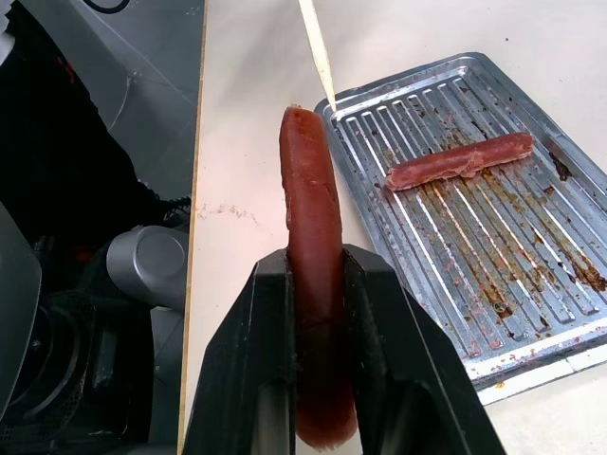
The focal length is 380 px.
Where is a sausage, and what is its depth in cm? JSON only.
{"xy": [467, 160], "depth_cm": 23.1}
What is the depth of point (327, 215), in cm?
9.0
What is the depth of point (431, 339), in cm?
6.2
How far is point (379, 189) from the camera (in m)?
0.25
